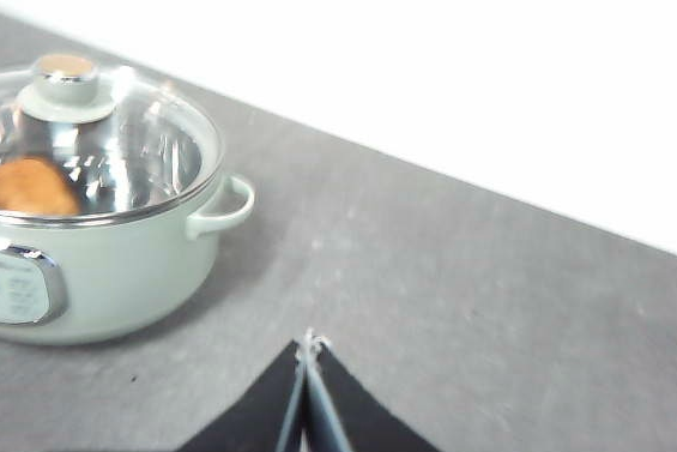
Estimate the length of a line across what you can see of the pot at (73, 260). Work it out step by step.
True size ≈ 21.3 cm
Edge pixels: (86, 59), (86, 343)
Size in the image = 343 - 59 = 284 px
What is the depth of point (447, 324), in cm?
54.2
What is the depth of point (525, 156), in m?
0.725
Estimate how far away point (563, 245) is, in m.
0.694
